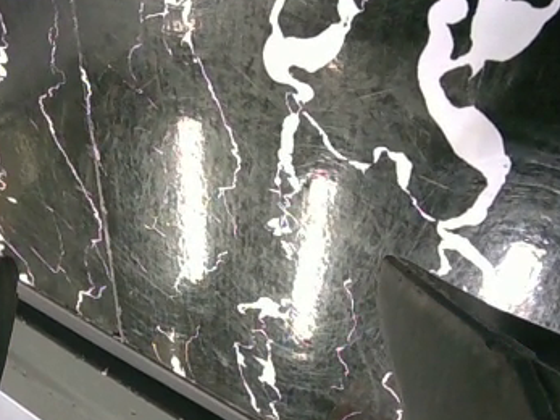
Q1. Give me the range from the camera to the surface at column 552, row 299. A rough figure will do.
A1. 17 cm

Q2. Give me the range from the camera to the surface at column 368, row 335. A rough figure will do.
A2. 21 cm

Q3. Give me the range from the camera to the surface at column 218, row 201. A rough figure will do.
A3. 21 cm

Q4. Give me the range from the camera to the surface at column 302, row 126. A rough figure will do.
A4. 17 cm

Q5. Give me the range from the camera to the surface at column 71, row 385. A rough figure will do.
A5. 37 cm

Q6. Give me the range from the camera to the surface at column 45, row 15. A rough figure will do.
A6. 20 cm

Q7. Any idea how far the surface at column 71, row 385 is from the surface at column 368, row 335? A rough figure will do.
A7. 23 cm

Q8. Does the gap between the lens and the surface at column 183, row 354 exceed 10 cm? (Y/N)
A8. Y

